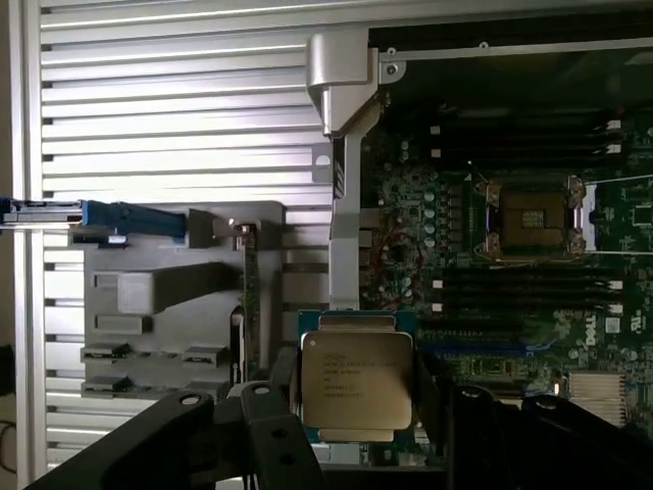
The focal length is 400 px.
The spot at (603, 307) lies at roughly 13.7 in from the camera.
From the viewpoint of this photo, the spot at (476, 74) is 10.0 in away.
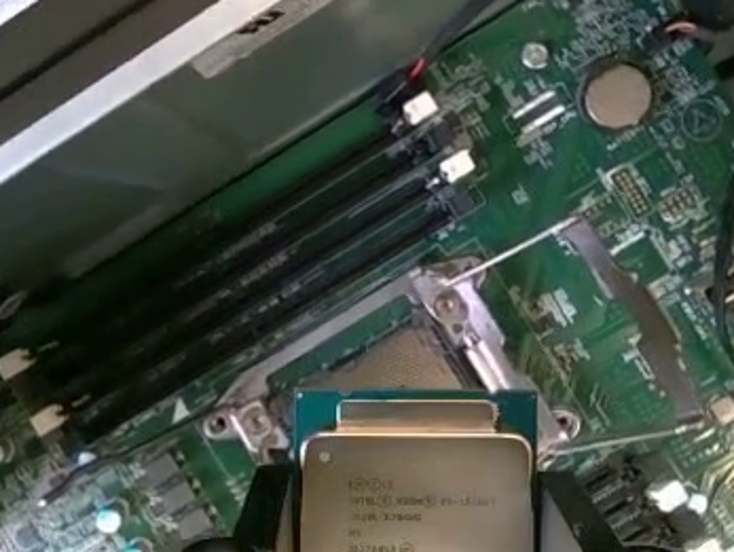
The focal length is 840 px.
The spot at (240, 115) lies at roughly 8.1 in from the camera.
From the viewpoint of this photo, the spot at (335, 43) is 7.6 in away.
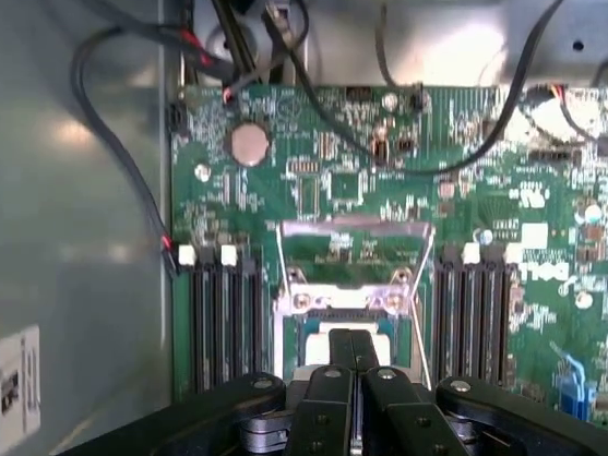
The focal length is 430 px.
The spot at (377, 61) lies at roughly 8.9 in from the camera.
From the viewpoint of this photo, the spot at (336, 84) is 8.4 in away.
